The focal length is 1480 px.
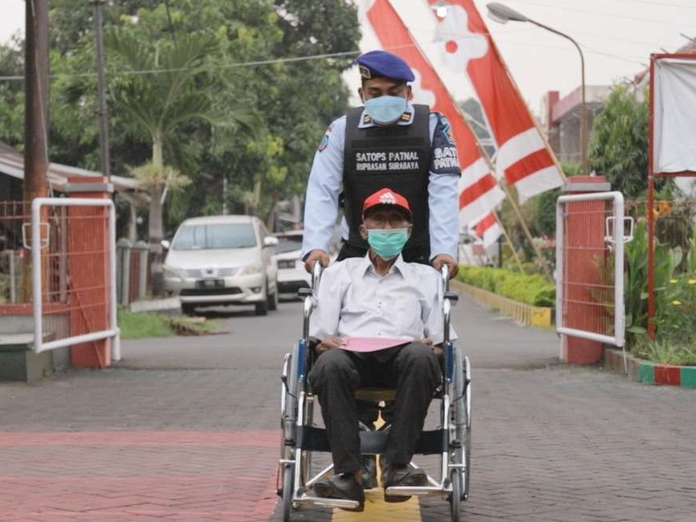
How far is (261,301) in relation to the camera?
27479mm

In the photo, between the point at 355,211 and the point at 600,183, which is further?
the point at 600,183

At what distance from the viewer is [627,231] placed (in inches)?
554

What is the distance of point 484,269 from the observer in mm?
38013

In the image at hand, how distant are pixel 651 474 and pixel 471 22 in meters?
17.6

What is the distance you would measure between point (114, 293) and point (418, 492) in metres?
8.91

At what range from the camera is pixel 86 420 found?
10.0m

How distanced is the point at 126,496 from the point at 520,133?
55.9 ft

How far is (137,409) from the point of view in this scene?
1072 cm

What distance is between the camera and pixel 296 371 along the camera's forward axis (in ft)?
19.5

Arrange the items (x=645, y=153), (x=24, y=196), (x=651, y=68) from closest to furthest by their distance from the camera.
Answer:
(x=651, y=68) < (x=24, y=196) < (x=645, y=153)

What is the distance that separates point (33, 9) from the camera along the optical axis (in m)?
16.3

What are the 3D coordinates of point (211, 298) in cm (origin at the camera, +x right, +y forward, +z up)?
(-243, 2649, -66)

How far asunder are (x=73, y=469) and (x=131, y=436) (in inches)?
60.6

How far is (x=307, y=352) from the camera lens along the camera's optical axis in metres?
5.93

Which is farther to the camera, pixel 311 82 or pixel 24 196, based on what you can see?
pixel 311 82

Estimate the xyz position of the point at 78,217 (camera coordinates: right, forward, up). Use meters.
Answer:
(-2.46, 13.54, 0.40)

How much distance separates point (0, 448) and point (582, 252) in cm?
670

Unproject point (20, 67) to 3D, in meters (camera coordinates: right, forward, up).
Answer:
(-10.33, 46.81, 6.10)

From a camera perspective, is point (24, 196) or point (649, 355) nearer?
point (649, 355)

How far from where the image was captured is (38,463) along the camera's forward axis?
787 centimetres

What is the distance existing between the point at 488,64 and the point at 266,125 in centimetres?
2204

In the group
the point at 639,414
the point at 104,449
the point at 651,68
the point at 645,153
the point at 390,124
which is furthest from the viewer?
the point at 645,153
